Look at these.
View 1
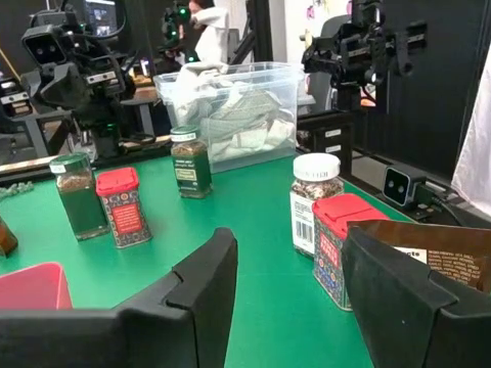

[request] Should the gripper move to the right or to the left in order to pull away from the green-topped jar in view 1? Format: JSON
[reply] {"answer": "right"}
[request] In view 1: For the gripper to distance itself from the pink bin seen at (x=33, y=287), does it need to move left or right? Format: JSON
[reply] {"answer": "right"}
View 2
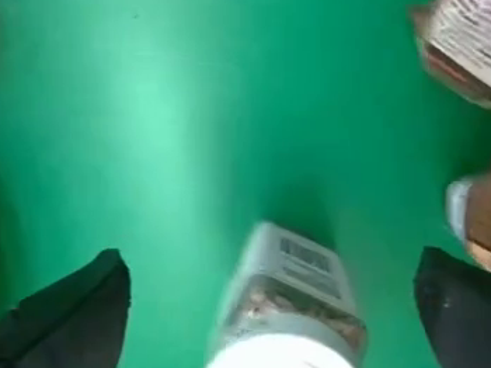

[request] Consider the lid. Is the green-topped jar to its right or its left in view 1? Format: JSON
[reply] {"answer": "left"}
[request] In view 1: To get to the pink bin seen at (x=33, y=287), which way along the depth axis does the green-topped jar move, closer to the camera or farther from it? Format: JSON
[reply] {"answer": "closer"}
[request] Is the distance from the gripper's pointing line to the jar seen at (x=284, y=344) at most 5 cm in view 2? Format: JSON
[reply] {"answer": true}
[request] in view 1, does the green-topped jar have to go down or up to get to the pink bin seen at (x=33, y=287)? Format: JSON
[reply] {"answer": "down"}
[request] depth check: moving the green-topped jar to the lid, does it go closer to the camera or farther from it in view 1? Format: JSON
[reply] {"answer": "closer"}
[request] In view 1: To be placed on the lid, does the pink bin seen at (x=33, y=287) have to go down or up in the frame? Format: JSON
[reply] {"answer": "up"}
